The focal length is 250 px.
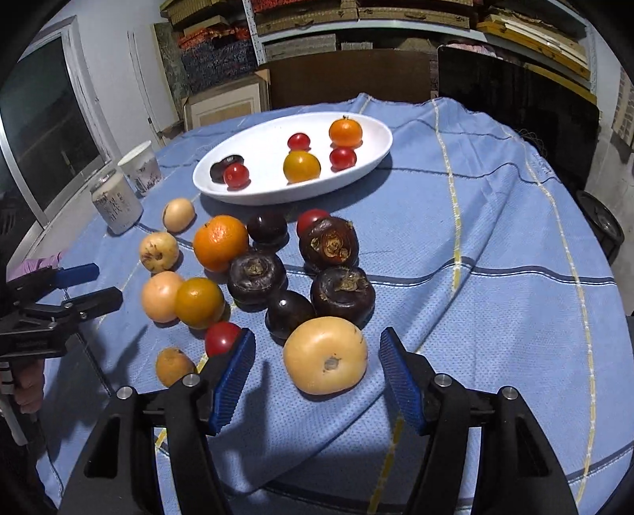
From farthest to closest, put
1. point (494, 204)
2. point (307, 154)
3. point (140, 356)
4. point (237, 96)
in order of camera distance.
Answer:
point (237, 96) → point (307, 154) → point (494, 204) → point (140, 356)

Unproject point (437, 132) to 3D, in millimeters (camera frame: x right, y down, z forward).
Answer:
(206, -218, 344)

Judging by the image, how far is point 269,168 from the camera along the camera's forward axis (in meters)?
0.300

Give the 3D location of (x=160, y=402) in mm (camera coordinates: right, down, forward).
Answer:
(-54, 49, 61)

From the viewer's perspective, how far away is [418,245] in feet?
0.607

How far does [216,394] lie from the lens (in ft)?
0.217

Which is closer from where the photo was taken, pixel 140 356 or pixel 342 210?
pixel 140 356

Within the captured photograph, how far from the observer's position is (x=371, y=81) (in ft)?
3.129

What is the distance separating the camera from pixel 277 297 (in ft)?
0.454

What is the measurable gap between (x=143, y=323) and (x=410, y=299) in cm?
21.8

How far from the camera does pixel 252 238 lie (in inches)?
8.51

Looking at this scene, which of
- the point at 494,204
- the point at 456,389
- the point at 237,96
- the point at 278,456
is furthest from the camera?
the point at 237,96

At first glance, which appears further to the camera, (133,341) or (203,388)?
(133,341)

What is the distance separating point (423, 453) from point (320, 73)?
137.8 centimetres

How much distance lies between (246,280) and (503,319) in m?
0.179

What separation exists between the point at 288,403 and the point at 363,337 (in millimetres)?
59

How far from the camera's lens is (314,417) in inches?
4.43

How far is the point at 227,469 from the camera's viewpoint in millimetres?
95

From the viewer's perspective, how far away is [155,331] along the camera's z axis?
167mm

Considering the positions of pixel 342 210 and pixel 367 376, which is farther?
pixel 342 210

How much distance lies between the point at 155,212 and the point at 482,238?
0.397 metres

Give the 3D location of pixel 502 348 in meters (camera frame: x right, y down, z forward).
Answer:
(0.117, 0.055, 0.114)

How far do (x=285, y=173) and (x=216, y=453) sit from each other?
0.243 meters
